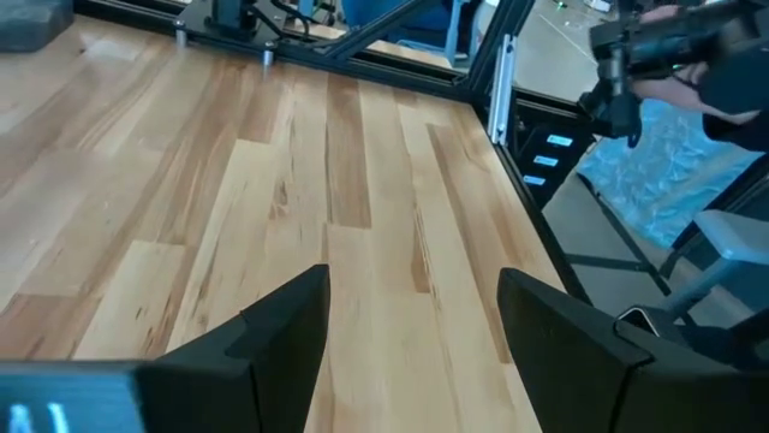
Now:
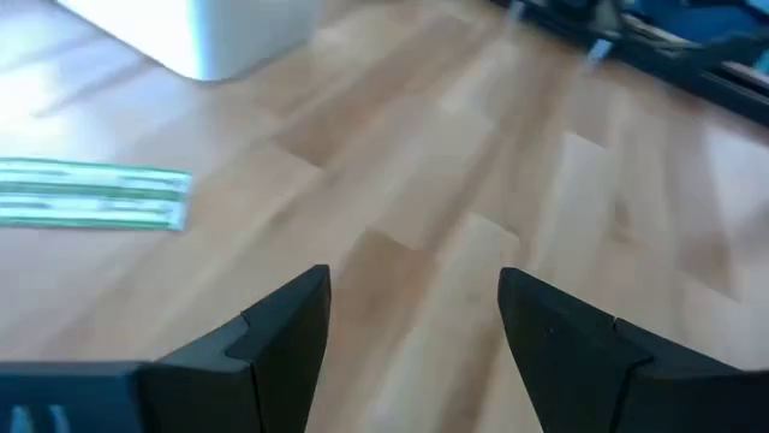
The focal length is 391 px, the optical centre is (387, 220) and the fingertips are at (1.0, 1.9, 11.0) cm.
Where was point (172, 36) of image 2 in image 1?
out of view
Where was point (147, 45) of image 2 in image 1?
out of view
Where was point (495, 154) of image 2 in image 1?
[159, 181]
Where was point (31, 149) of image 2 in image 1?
out of view
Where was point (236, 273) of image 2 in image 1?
out of view
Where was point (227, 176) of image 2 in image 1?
out of view
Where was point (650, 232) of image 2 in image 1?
[302, 201]
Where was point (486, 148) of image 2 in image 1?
[151, 178]
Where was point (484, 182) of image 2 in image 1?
[149, 209]
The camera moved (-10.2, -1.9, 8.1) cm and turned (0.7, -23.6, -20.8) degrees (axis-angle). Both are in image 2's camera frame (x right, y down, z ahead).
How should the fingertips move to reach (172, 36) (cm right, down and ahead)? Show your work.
In image 1: out of view, so can't triangulate
Depth by eye ≈ 23.2 cm
Right of the camera ≈ -12.9 cm
Down from the camera ≈ -11.0 cm
From the fingertips = (right, down, depth) - fingertips = (-12.9, -11.0, 23.2) - (1.0, 1.9, 11.0) = (-13.9, -12.9, 12.2) cm
Between the fingers? no
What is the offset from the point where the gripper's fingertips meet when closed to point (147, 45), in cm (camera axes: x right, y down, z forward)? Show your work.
In image 1: out of view, so can't triangulate
Depth by eye ≈ 24.9 cm
Right of the camera ≈ -15.5 cm
Down from the camera ≈ -11.3 cm
From the fingertips = (right, down, depth) - fingertips = (-15.5, -11.3, 24.9) - (1.0, 1.9, 11.0) = (-16.5, -13.2, 13.9) cm
Between the fingers? no
